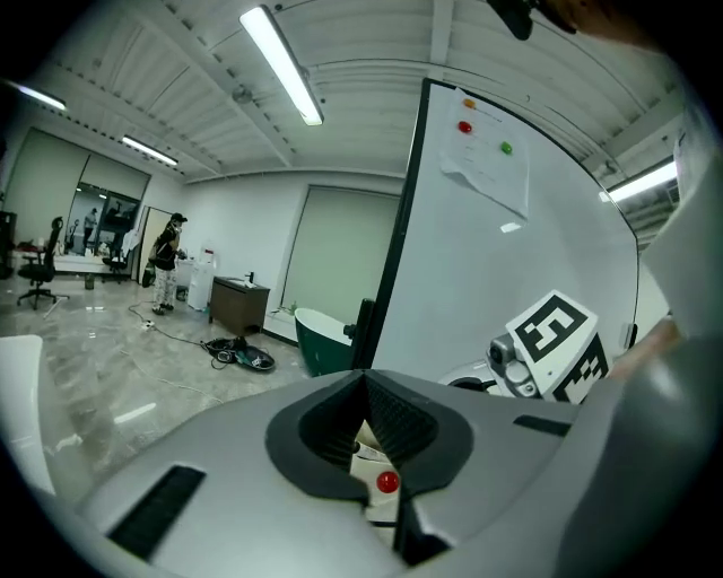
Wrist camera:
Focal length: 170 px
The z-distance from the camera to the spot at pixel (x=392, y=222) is 232cm.
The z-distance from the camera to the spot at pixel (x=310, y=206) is 254cm.
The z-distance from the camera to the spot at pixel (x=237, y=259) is 272cm.
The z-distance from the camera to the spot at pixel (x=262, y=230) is 262cm.
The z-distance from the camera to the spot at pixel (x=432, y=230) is 26cm.
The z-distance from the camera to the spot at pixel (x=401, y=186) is 225cm.
